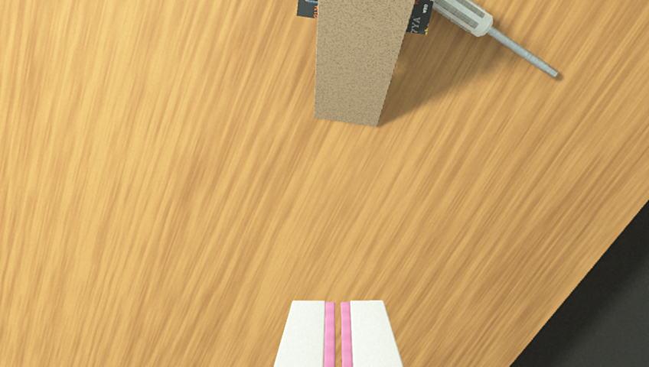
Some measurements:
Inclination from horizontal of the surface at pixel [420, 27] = 0°
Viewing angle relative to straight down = 24°
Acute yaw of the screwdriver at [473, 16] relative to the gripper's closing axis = 32°
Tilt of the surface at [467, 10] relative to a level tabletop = 7°
